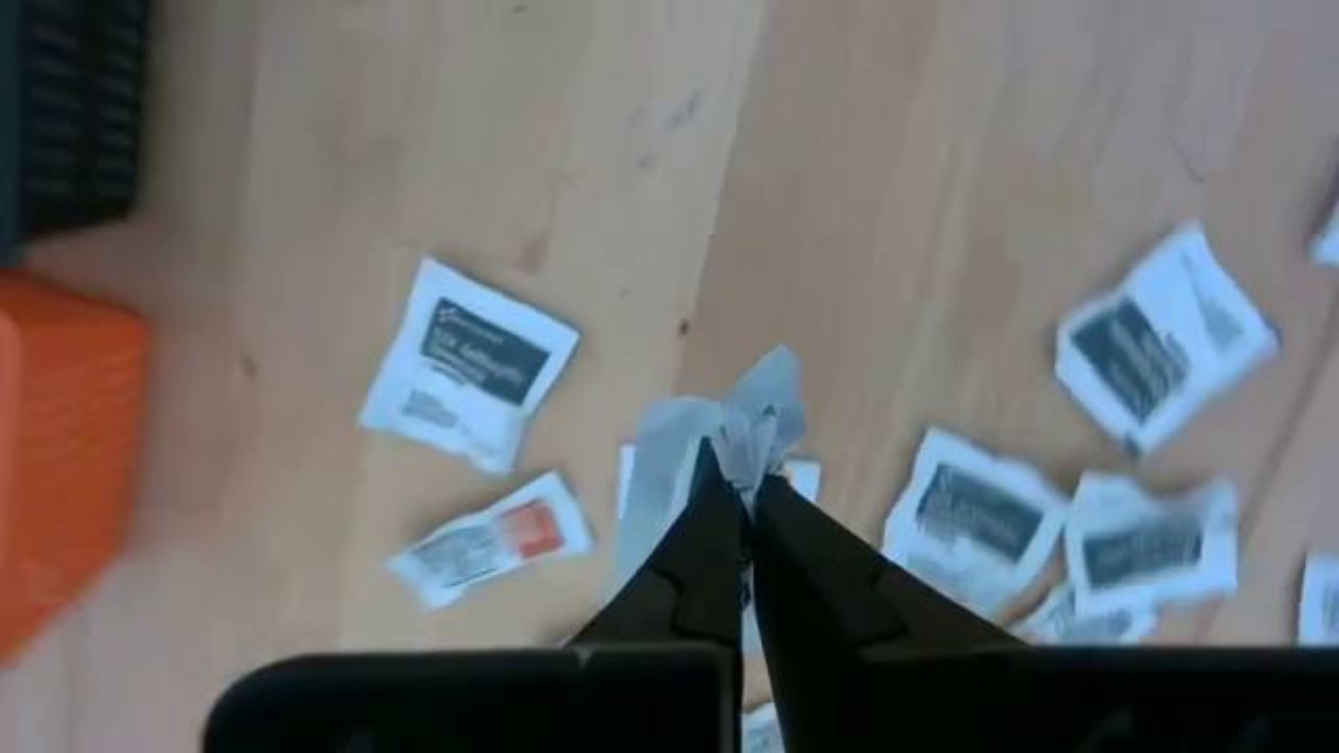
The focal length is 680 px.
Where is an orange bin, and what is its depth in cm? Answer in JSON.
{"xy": [72, 337], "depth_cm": 17.4}
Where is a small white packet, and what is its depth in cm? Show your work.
Location: (1164, 341)
Edges: (1082, 405), (1236, 283)
Size in pixels = √((1236 - 1082)² + (405 - 283)²) = 196 px
True size ≈ 5.6 cm
Distance = focal length · true size / size in pixels = 680 · 5.6 / 196 = 19.4 cm
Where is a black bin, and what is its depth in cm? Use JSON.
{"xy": [72, 40], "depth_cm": 15.9}
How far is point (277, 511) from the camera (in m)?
0.222
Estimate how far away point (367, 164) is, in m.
0.199
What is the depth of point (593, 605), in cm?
22.6
